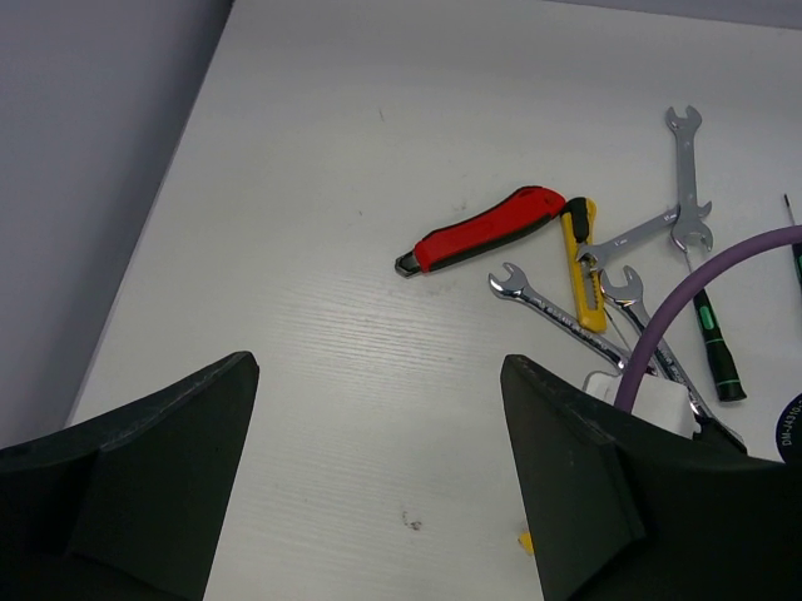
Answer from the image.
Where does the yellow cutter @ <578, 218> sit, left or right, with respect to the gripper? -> right
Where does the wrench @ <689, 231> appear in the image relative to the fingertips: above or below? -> above
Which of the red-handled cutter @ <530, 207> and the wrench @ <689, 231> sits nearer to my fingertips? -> the red-handled cutter
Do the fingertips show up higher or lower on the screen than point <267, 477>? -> higher
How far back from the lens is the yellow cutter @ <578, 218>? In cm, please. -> 43.2 cm
